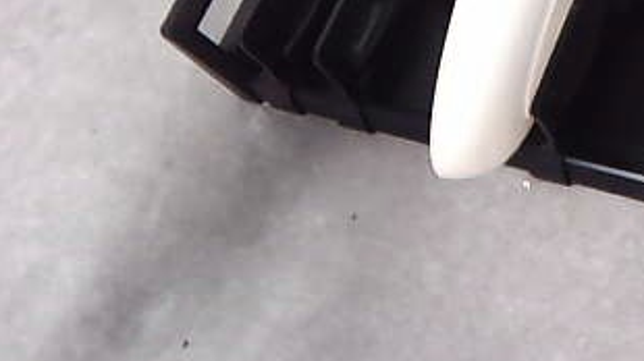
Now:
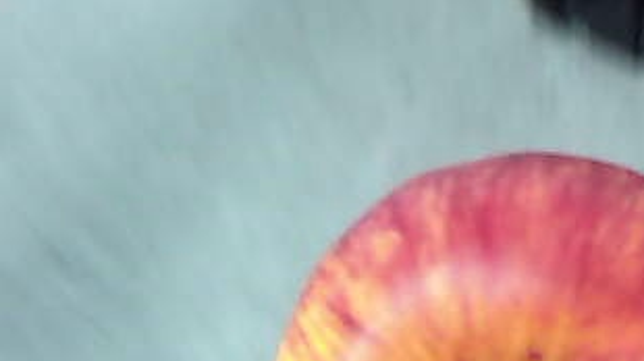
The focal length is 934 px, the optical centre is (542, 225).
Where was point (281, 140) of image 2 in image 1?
[95, 219]
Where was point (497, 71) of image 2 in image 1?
[225, 143]
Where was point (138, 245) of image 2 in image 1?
[11, 309]
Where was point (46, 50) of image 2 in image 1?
out of view
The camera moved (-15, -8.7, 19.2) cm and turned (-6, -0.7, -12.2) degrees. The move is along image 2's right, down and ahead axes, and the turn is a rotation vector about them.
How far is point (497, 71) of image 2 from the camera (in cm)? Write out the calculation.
Same point in image 1: (225, 143)
Lens distortion: small
Without the rotation = (225, 143) rotated by (6, 0.7, 12.2) degrees = (267, -21)
Parallax in x = 267 - 497 = -230 px
Pixels from centre = 267 - 542 = -275 px
Depth = (focal length * move right - pixels from centre * move ahead) / parallax = (934 * (-15) - (-275) * 19.2) / (-230) = (-14010 - (-5280)) / (-230) = -8730 / (-230) = 38.0 cm
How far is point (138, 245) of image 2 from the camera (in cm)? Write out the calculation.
Same point in image 1: (11, 309)
Lens distortion: small
Without the rotation = (11, 309) rotated by (6, 0.7, 12.2) degrees = (29, 99)
Parallax in y = 99 - 245 = -146 px
Pixels from centre = 99 - 225 = -126 px
Depth = (focal length * move down - pixels from centre * move ahead) / parallax = (934 * (-8.7) - (-126) * 19.2) / (-146) = (-8125.8 - (-2419.2)) / (-146) = -5706.6 / (-146) = 39.1 cm
